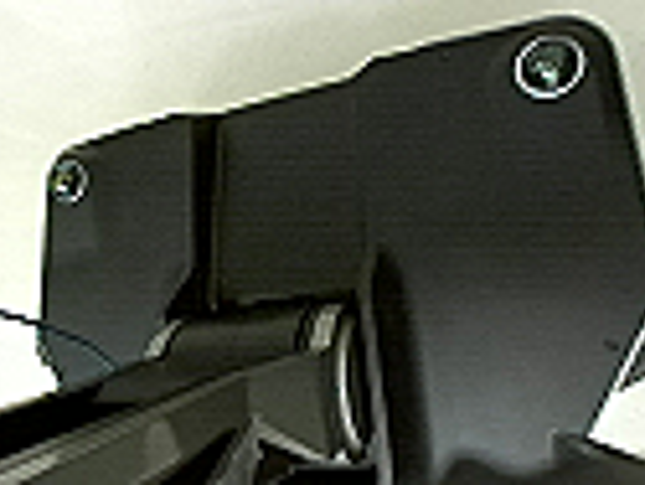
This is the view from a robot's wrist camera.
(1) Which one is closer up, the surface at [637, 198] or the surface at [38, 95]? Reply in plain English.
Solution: The surface at [637, 198] is the nearer one.
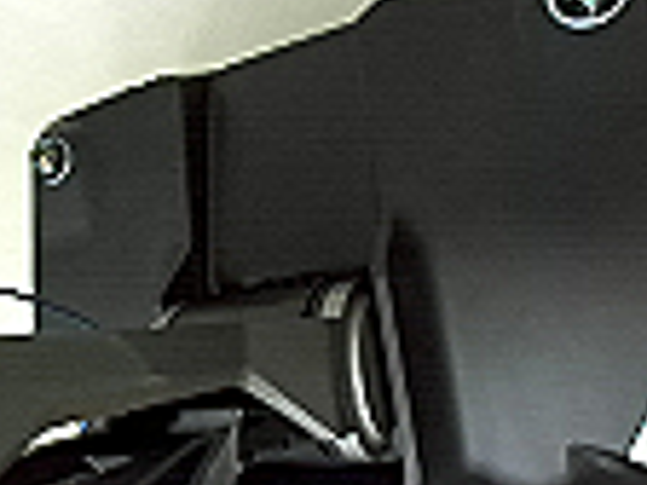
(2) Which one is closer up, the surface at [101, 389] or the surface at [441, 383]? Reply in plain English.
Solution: The surface at [101, 389] is the nearer one.
